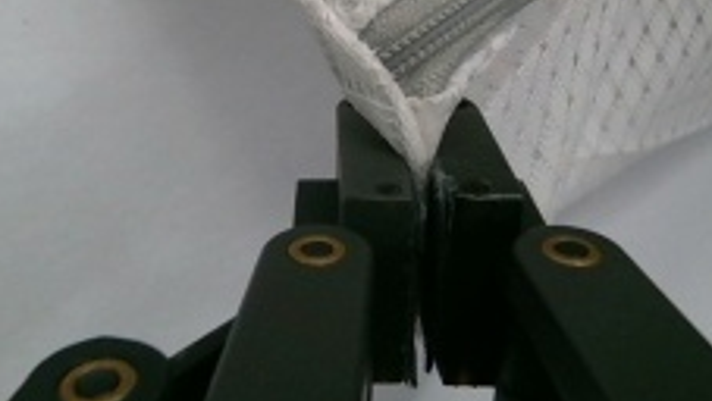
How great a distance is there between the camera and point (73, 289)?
13.9 cm

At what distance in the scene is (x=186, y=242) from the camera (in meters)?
0.150

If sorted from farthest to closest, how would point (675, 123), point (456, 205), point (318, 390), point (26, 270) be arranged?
point (675, 123), point (26, 270), point (456, 205), point (318, 390)

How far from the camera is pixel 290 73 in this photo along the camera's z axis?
0.171 metres

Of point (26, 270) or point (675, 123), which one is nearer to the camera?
point (26, 270)

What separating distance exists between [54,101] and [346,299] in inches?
4.27

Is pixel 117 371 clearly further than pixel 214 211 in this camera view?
No

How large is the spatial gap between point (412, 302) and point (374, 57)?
3.2cm

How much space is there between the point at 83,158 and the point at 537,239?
4.21 inches

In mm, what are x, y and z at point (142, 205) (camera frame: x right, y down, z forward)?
(-47, 1, 149)

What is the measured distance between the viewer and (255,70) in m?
0.168

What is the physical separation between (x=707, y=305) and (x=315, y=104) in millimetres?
128

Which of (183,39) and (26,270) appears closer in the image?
(26,270)

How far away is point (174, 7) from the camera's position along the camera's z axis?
6.46 inches

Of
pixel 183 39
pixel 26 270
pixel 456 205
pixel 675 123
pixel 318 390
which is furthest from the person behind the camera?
pixel 675 123

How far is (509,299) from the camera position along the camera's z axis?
77 mm

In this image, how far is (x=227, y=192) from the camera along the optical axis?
15.7cm

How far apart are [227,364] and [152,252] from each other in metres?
0.094

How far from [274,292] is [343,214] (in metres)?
0.017

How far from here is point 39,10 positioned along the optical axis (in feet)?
0.497

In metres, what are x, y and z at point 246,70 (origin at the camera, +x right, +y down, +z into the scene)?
(-0.028, -0.033, 0.167)

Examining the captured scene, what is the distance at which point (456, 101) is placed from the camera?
100 mm

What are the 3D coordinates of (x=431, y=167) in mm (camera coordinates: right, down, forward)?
(10, -5, 91)
